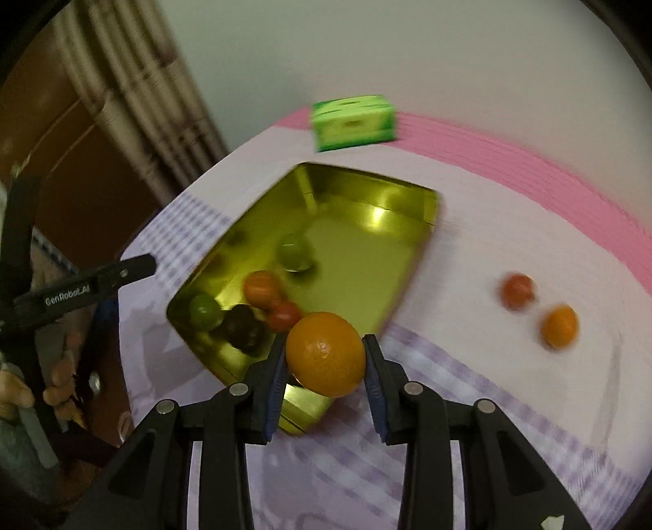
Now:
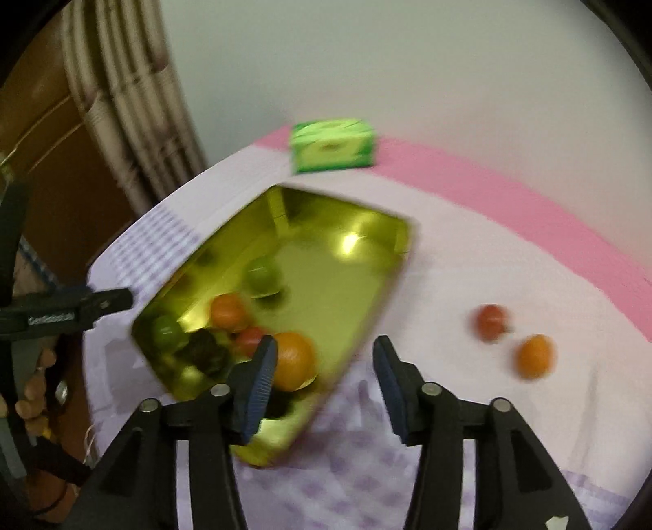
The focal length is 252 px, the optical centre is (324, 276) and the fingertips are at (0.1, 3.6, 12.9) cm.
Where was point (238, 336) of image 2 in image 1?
[272, 311]
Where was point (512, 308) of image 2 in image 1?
[536, 276]
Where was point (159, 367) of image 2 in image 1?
[196, 345]
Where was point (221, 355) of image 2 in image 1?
[255, 331]
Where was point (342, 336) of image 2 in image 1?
[374, 307]
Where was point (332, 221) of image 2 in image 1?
[360, 196]
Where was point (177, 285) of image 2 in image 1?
[209, 265]
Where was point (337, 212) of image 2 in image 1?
[364, 186]
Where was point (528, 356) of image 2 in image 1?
[553, 326]
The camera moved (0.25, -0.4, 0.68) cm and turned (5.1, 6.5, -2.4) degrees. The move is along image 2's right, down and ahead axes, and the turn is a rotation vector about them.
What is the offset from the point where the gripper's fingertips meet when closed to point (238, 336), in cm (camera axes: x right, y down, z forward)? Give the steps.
In image 1: (272, 311)
Lens distortion: small
With the camera's turn undone = (272, 311) rotated by (-5.1, -6.5, 2.4) degrees = (238, 333)
Shift in y = 333 − 336 = -3 px, too small to triangulate
Depth by eye ≈ 18.5 cm
Right of the camera ≈ -6.7 cm
Down from the camera ≈ 4.7 cm
From the fingertips = (right, down, depth) − fingertips = (-6.7, 4.7, 18.5) − (0.1, 3.6, 12.9) = (-6.8, 1.1, 5.6) cm
If I closed now, would that point be between the fingertips? no
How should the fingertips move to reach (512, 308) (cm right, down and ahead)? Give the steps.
In image 1: (536, 276)
Lens distortion: too large to triangulate
Depth by eye ≈ 19.8 cm
Right of the camera ≈ 18.9 cm
Down from the camera ≈ 3.2 cm
From the fingertips = (right, down, depth) − fingertips = (18.9, 3.2, 19.8) − (0.1, 3.6, 12.9) = (18.8, -0.4, 6.9) cm
If I closed now, would that point be between the fingertips? no
